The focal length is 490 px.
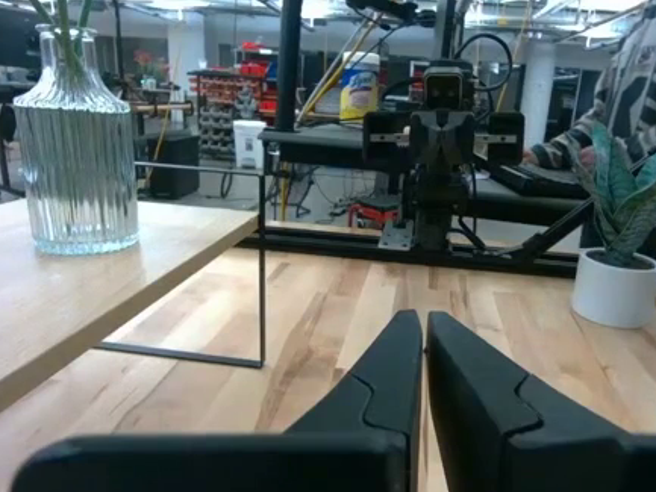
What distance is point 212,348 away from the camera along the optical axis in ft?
1.60

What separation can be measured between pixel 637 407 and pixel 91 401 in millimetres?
458

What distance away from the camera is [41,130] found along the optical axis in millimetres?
306

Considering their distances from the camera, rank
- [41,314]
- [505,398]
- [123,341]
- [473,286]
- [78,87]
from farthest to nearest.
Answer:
[473,286] → [123,341] → [78,87] → [41,314] → [505,398]

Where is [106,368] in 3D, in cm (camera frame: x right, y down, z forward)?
(-19.1, 10.7, 44.7)

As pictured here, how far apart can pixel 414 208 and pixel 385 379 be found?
28.82 inches

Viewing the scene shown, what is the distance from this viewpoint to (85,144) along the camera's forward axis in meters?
0.31

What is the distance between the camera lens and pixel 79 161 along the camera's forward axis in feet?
1.02

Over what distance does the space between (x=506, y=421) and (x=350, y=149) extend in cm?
92.6

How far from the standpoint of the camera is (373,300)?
603mm

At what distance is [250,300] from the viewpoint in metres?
0.60

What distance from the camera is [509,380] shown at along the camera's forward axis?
0.227 ft

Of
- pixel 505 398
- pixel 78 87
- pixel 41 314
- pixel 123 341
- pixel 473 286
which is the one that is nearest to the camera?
pixel 505 398

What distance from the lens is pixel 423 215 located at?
2.438ft

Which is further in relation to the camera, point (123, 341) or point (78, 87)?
point (123, 341)

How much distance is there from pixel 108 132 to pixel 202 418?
0.21 m

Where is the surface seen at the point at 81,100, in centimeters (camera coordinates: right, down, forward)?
(-14.6, -8.7, 30.8)

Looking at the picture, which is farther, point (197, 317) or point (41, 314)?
point (197, 317)

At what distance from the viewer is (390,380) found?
0.232ft

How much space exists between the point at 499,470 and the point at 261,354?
42.4 centimetres

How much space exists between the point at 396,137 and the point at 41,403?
0.44m

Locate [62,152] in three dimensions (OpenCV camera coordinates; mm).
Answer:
(-156, -56, 308)

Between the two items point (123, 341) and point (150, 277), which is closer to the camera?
point (150, 277)
